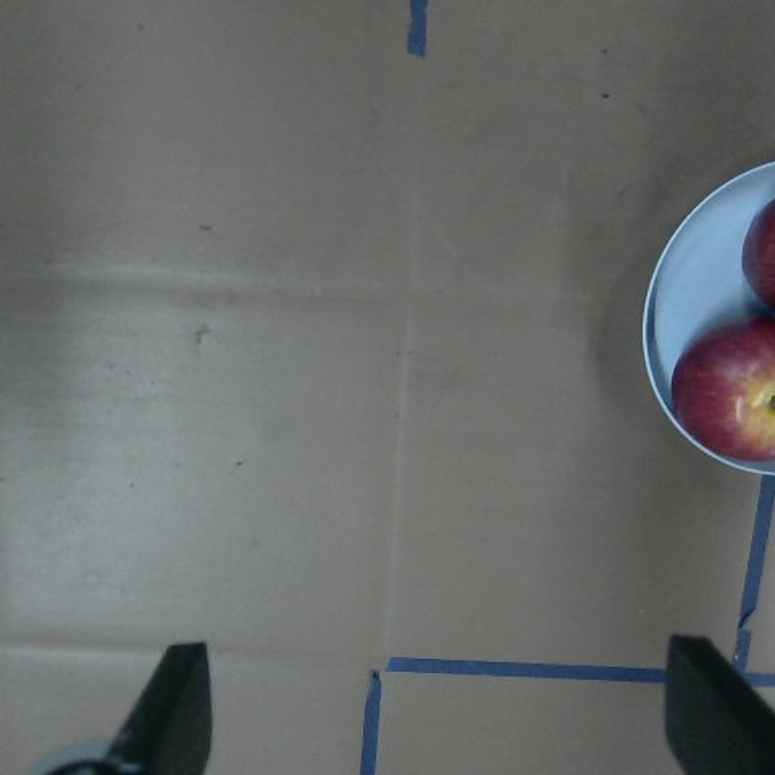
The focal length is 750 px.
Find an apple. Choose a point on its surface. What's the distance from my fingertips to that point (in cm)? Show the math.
Where the fingertips would meet: at (435, 663), depth ≈ 16.0 cm
Apple: at (746, 386), depth ≈ 38.6 cm
Forward = object depth - fingertip depth = 38.6 - 16.0 = 22.6 cm
Right of the fingertips ≈ 17.6 cm
Down from the fingertips ≈ -5.8 cm
Total distance = √(forward² + right² + down²) = √(22.6² + 17.6² + (-5.8)²) = 29.2 cm
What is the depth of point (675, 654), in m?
0.141
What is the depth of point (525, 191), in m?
0.432
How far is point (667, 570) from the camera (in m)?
0.475
